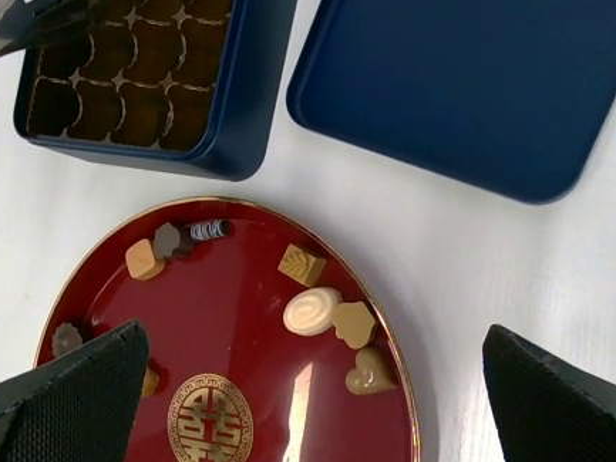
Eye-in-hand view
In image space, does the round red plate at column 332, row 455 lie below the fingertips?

Yes

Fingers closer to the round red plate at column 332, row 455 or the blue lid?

The round red plate

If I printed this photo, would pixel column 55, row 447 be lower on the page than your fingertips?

Yes

